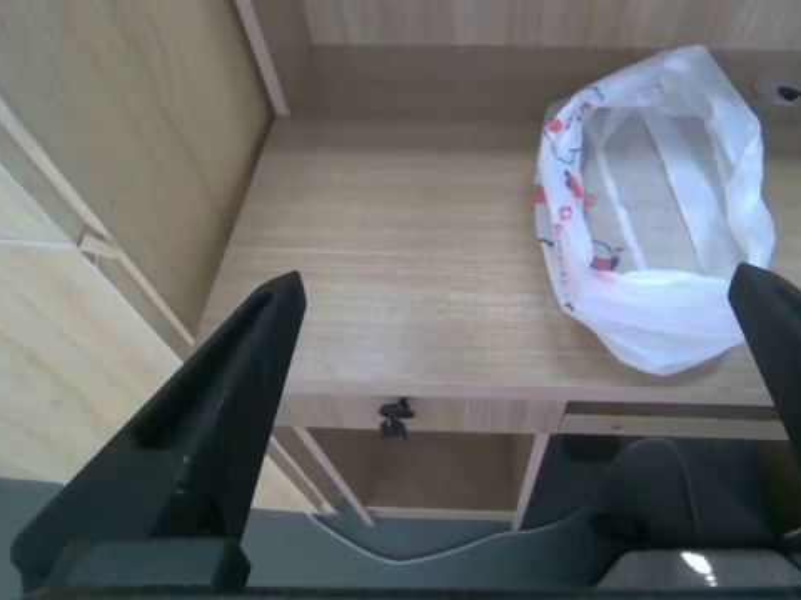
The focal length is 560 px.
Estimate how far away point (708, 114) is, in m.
0.537
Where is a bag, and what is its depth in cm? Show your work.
Location: (654, 217)
Opposite edges: (536, 228), (762, 199)
Apparent size = √((762 - 536)² + (228 - 199)²) = 228 px
Physical size ≈ 19.5 cm
Distance = focal length · physical size / apparent size = 560 · 19.5 / 228 = 47.9 cm
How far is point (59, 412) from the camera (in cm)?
66.7
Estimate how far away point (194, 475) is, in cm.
8.0
